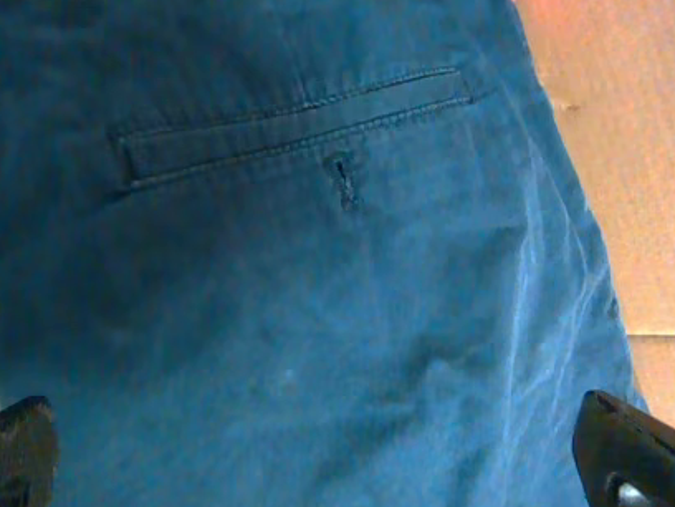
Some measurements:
Left or right of the claw is the welt pocket near (162, 153)? Tell me briefly.
Left, that's it.
how far forward along the approach axis is the welt pocket near (162, 153) relative to the finger tips
A rough figure will do. Tell me briefly.
It's 7 centimetres.
From what the wrist cam shows, up or down to be dead-on the welt pocket near (162, 153)? Tell me briefly.
It's up.
Give the straight-line distance between the navy cloth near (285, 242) and the tool tip. A rough figure will do. Tell me briefly.
8 centimetres in a straight line.
